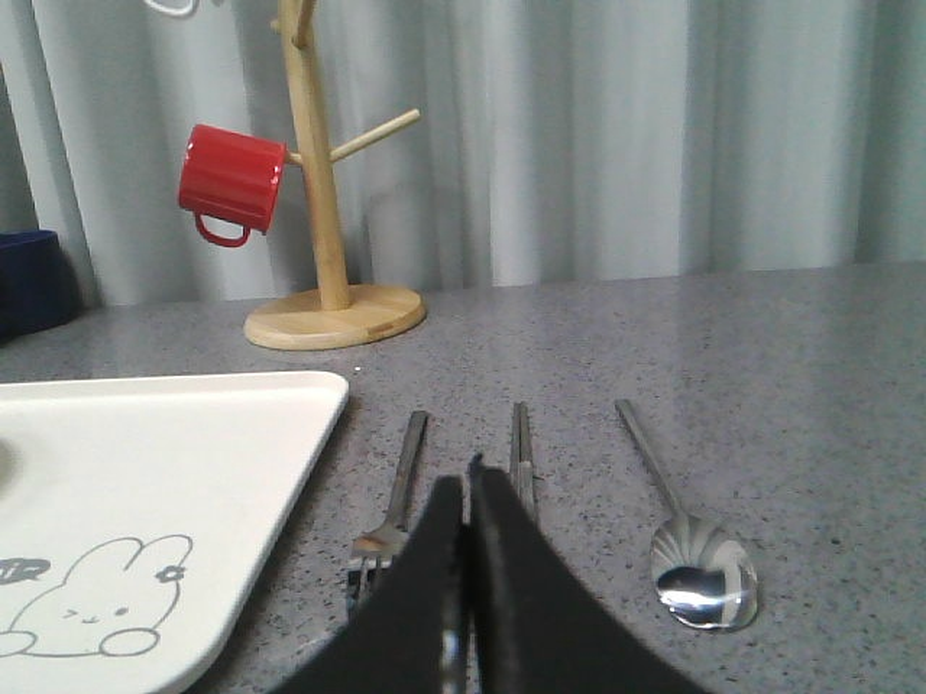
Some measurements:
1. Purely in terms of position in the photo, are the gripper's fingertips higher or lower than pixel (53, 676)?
higher
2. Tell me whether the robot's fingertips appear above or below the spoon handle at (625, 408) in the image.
below
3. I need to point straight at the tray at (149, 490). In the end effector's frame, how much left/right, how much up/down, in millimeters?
left: 157 mm and down: 127 mm
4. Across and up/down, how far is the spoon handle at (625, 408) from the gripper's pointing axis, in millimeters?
right: 89 mm and down: 112 mm
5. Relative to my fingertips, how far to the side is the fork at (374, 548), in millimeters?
left: 36 mm
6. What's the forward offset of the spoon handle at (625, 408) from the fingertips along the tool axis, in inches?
10 in
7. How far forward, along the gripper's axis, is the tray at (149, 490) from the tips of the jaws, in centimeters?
20 cm
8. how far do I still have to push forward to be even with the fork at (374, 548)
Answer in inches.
5 in
